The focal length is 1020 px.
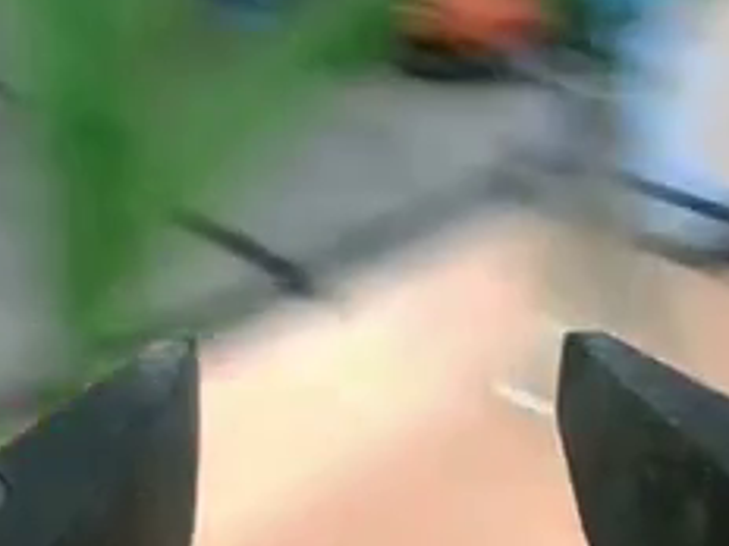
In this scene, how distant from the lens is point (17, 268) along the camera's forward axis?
8.617 ft

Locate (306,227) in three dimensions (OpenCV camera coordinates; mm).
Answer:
(-160, -125, 2723)

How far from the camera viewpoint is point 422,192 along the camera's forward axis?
113.73 inches

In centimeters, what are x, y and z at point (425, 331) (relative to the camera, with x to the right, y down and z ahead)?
(2.6, 2.5, 45.6)

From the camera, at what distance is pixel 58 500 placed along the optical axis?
6.8cm

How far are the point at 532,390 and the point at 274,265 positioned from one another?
7.123 ft

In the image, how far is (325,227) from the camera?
2720 mm

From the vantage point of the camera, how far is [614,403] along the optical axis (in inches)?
3.65

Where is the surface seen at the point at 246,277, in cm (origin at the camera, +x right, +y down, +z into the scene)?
(-29.6, 0.9, 252.3)

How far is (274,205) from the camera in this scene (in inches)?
111.87

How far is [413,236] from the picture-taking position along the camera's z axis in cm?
267.1

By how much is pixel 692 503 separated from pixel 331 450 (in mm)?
313

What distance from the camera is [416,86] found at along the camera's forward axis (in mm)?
3623

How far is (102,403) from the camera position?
85 mm
